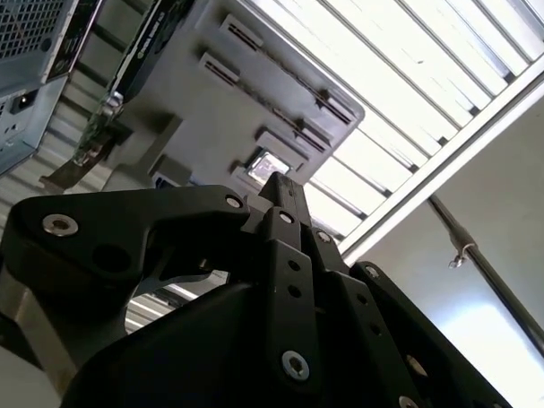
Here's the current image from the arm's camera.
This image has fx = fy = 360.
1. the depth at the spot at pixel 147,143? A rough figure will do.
0.36 meters.
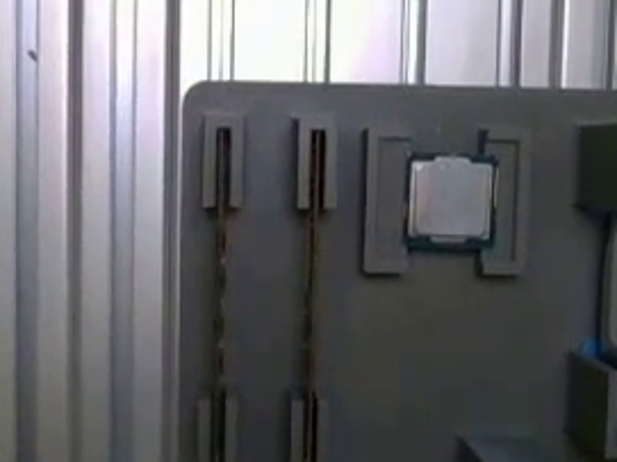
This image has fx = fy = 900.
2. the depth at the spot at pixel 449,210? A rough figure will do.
0.36 meters.
